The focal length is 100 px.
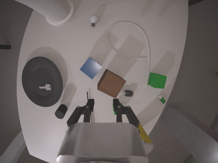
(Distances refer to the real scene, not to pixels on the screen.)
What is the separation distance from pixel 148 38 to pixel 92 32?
170 mm

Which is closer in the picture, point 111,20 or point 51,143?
point 111,20

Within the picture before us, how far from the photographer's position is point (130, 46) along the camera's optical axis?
272mm

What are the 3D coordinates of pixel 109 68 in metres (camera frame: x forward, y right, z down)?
(0.280, 0.000, -0.036)

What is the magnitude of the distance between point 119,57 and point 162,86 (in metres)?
0.16

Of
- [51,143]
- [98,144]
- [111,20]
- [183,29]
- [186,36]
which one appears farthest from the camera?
[186,36]

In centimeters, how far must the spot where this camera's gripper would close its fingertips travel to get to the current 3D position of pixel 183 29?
41.1

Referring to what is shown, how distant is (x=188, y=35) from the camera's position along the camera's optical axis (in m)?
1.10

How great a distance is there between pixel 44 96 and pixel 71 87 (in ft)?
0.33

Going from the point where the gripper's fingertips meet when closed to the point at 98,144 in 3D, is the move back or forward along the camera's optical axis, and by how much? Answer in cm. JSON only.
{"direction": "back", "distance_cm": 11.8}

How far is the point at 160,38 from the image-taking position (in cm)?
27.5

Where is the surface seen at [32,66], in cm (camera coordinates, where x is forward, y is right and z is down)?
(23.6, -23.7, -4.8)

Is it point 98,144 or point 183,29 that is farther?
point 183,29

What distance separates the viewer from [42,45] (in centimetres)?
23.7

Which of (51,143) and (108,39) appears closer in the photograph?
(108,39)

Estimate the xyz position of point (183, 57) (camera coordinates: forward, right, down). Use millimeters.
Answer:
(1175, 1149, -371)

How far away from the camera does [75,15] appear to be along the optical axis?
0.23 metres

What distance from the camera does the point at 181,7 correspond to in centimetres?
25.0

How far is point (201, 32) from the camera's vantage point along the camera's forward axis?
111.8 cm

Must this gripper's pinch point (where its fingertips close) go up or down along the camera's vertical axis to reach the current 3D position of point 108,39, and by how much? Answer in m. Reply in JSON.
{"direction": "up", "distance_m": 0.156}

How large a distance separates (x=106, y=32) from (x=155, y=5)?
0.707 feet

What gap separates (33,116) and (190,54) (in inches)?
77.58

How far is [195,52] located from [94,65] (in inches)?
73.83

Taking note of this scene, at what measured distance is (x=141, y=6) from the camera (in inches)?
9.53

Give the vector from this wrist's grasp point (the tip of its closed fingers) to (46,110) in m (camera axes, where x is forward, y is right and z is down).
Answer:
(0.100, -0.208, 0.063)

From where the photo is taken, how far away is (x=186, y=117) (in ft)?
3.00

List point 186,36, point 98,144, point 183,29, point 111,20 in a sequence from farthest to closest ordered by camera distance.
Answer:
point 186,36
point 183,29
point 111,20
point 98,144
